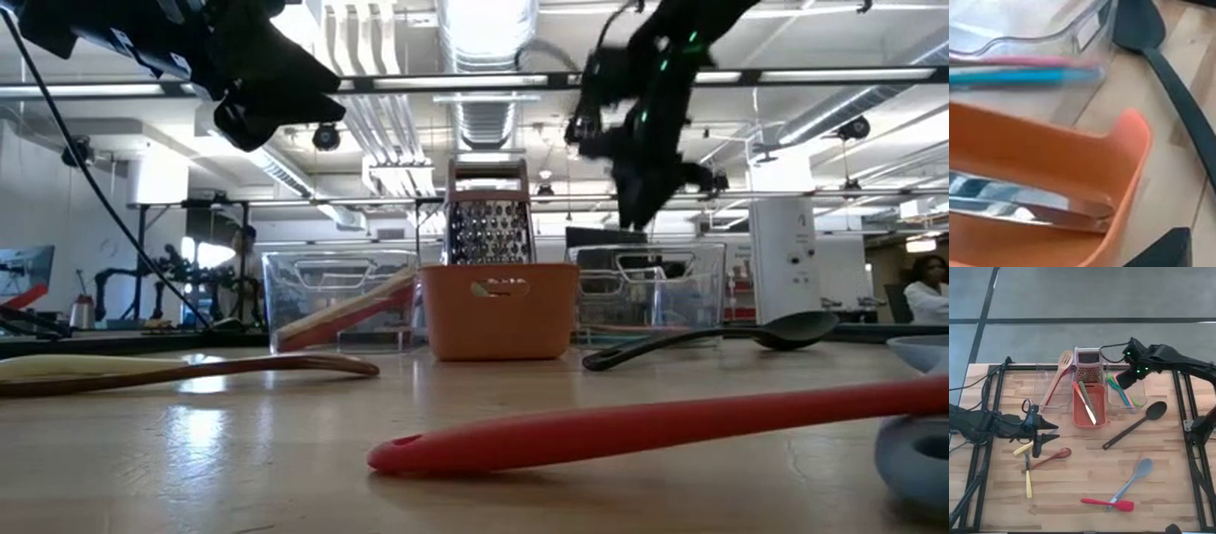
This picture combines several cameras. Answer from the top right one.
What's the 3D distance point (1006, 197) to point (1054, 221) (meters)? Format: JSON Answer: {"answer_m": 0.033}
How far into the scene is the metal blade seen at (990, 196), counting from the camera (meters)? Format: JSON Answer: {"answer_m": 0.324}
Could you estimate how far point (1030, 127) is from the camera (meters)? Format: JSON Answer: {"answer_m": 0.365}
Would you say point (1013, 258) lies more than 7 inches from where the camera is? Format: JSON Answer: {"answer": true}
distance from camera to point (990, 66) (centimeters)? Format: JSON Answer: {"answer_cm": 48.7}
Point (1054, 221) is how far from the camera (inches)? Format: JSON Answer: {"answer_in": 13.0}
